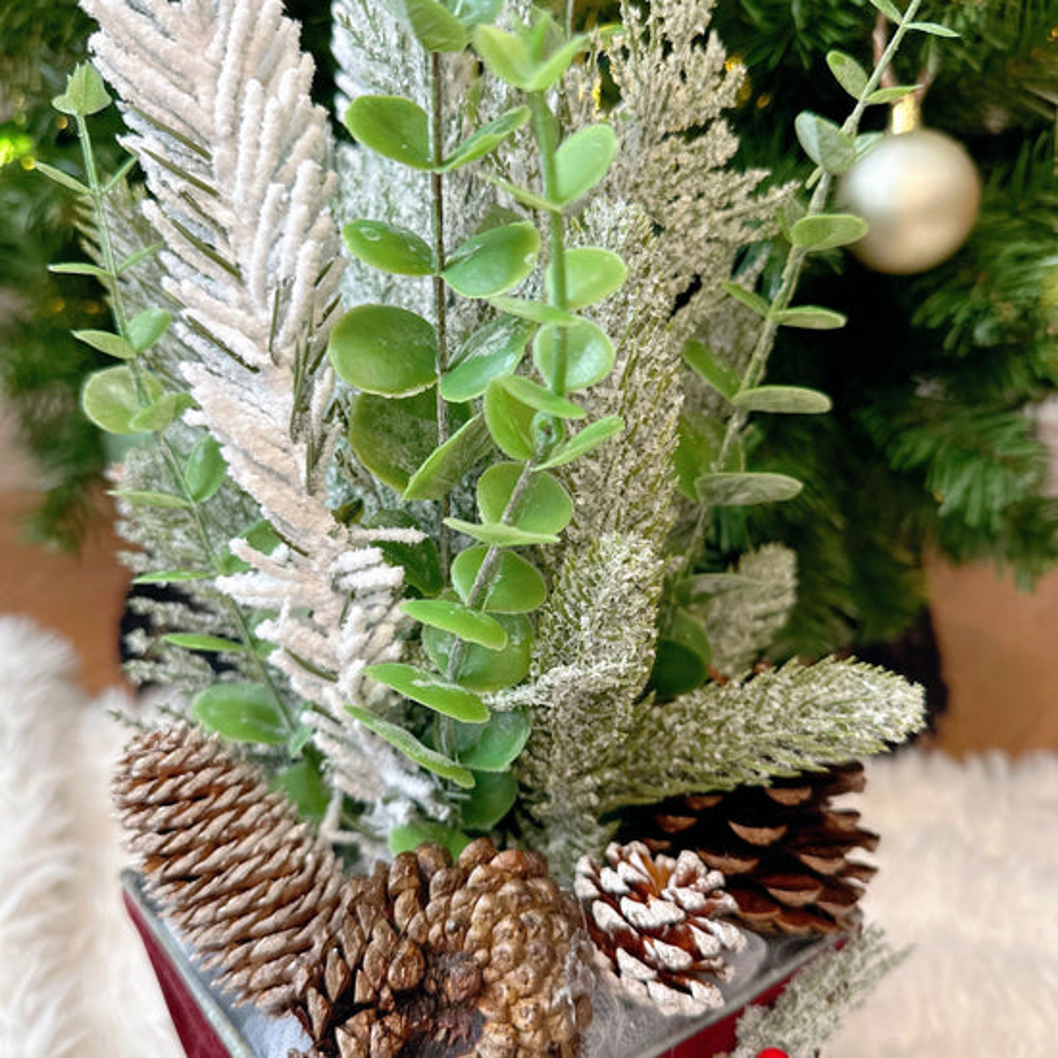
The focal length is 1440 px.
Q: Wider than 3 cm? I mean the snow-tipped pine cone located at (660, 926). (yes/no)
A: Yes.
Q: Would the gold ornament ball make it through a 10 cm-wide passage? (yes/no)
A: Yes.
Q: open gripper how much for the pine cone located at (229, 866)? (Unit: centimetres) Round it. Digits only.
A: 5
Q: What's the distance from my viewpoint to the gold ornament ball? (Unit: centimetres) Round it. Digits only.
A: 58
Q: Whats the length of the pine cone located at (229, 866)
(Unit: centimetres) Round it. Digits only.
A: 9
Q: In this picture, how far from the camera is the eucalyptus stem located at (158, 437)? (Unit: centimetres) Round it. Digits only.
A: 46
